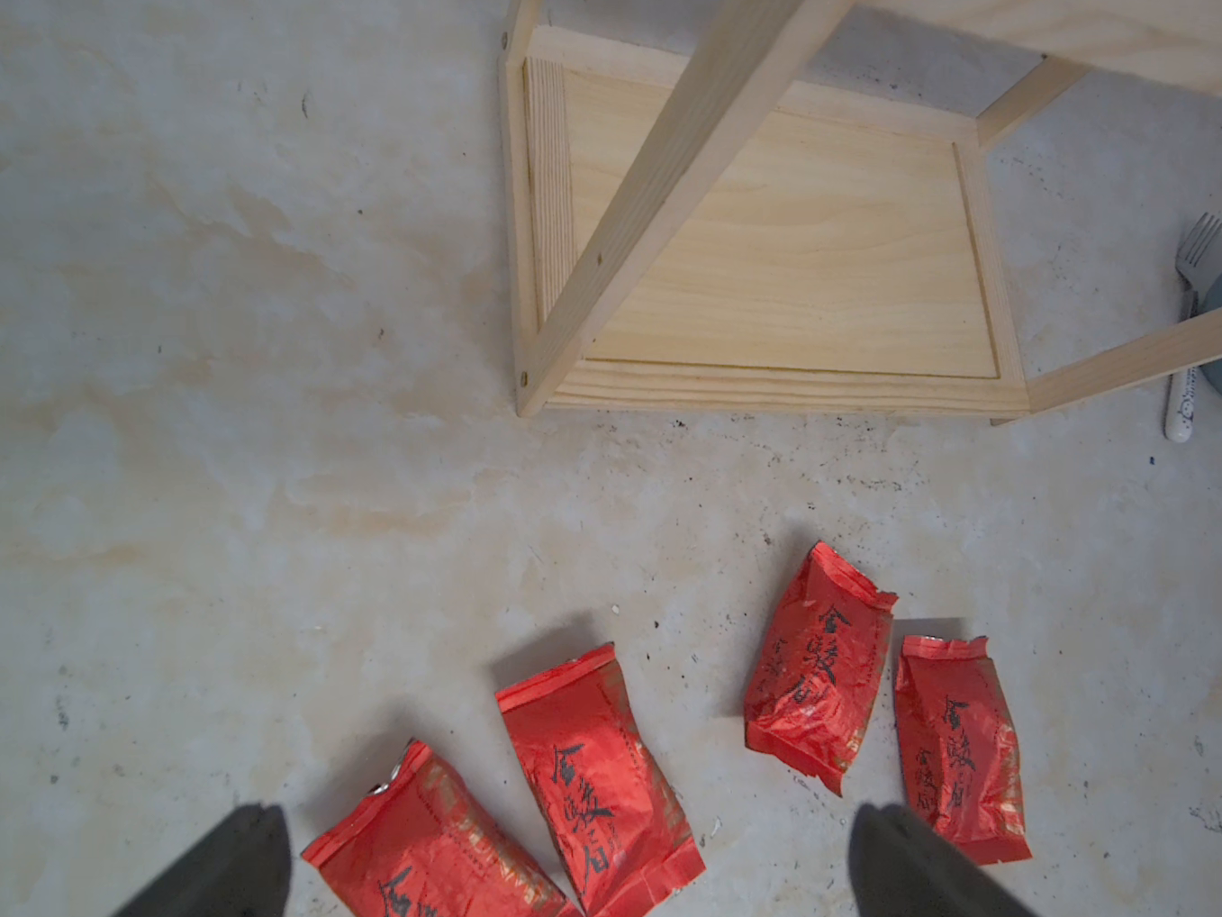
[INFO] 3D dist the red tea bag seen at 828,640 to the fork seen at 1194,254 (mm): 461
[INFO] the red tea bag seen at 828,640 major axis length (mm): 93
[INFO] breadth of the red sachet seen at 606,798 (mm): 51
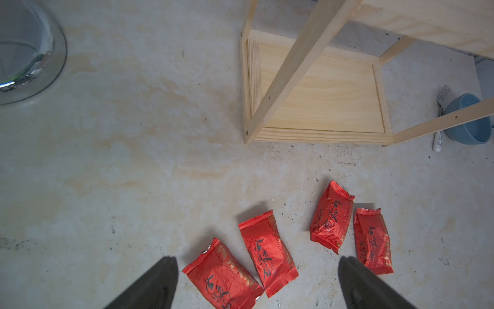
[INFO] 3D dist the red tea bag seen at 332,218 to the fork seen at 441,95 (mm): 472
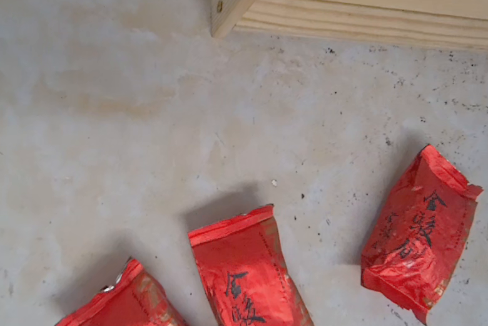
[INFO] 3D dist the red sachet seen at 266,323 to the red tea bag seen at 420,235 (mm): 109
